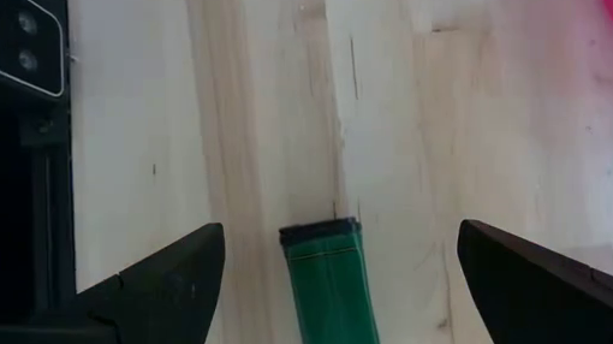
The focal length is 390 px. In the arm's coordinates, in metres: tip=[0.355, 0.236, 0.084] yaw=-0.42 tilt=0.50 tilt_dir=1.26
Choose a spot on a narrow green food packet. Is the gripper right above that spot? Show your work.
Narrow green food packet: at (334, 313)
Spot straight below the gripper: (348, 240)
Error right in the image ≈ -0.005 m
Error up in the image ≈ -0.025 m
Image right, in the arm's axes = (cos(yaw), sin(yaw)) = (cos(-0.42), sin(-0.42)) = (0.913, -0.408)
Image up, in the arm's axes = (-sin(yaw), cos(yaw)) = (0.408, 0.913)
Move = error right × image right + error up × image up = -0.005 × (0.913, -0.408) + (-0.025) × (0.408, 0.913) = (-0.015, -0.021) m
New position = tip + move = (0.355, 0.236) + (-0.015, -0.021) = (0.340, 0.215) m
Length of the move = √((-0.015)² + (-0.021)²) = 0.026 m
Lined up (within 0.02 m)? 0.026 ≥ 0.02, so no
